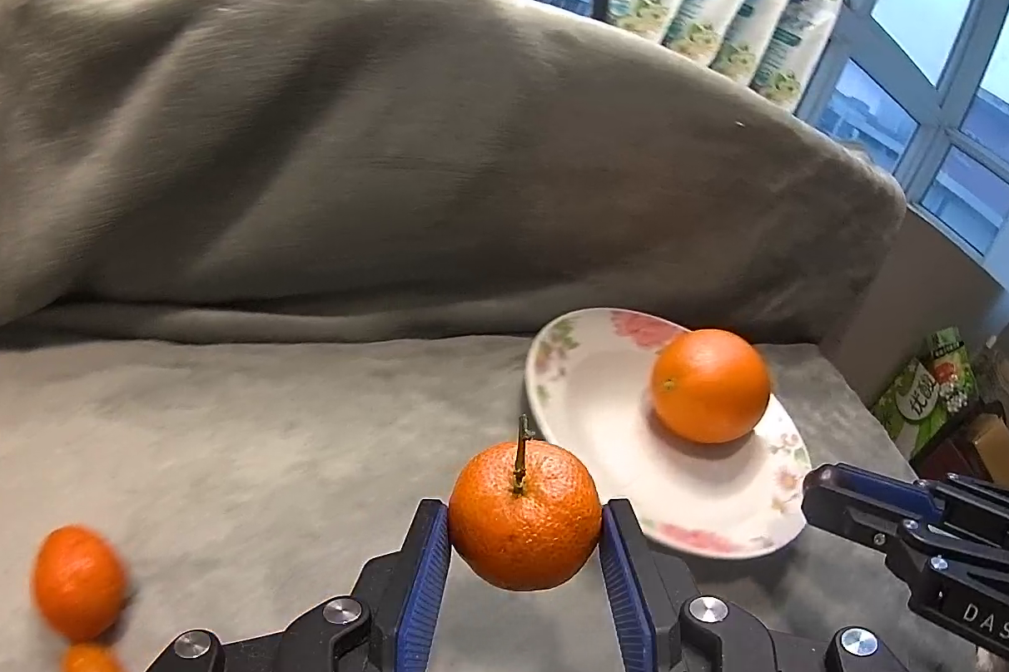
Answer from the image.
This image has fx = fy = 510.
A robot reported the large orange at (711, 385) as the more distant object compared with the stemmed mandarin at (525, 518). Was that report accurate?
yes
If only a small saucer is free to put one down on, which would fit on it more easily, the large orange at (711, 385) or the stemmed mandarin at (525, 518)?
the stemmed mandarin
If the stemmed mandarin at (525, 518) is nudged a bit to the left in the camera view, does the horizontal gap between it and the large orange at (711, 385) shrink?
no
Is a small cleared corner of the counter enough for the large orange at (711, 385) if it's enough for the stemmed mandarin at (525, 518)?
no
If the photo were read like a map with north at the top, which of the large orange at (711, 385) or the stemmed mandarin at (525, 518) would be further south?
the stemmed mandarin
